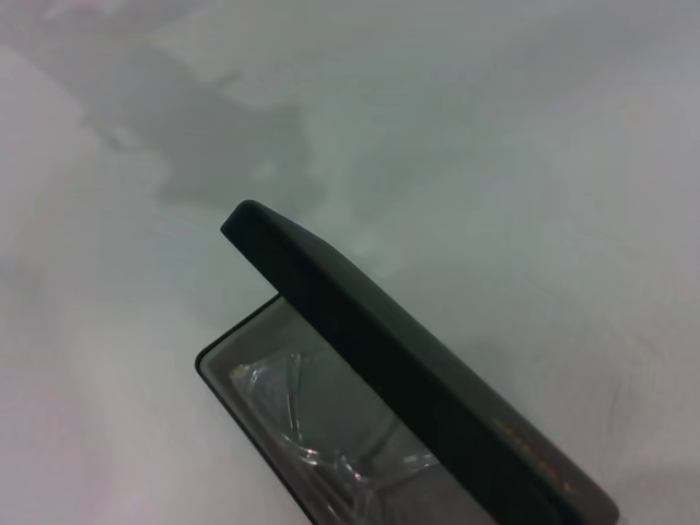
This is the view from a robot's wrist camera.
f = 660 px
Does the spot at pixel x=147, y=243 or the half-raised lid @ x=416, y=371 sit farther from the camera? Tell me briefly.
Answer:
The spot at pixel x=147, y=243.
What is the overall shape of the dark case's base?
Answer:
Rectangular with rounded corners
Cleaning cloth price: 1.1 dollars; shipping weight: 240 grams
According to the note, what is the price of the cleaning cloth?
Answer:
1.1 dollars
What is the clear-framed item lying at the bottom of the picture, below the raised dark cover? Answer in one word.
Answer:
Glasses
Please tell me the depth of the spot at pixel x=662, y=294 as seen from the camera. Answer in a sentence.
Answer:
It's roughly 27.8 cm from the lens.
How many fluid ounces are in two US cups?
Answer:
16 fluid ounces
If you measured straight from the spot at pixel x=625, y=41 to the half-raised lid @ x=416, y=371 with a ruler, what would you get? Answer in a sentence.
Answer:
The distance is about 27.4 cm.
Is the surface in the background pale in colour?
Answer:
Yes, it is pale
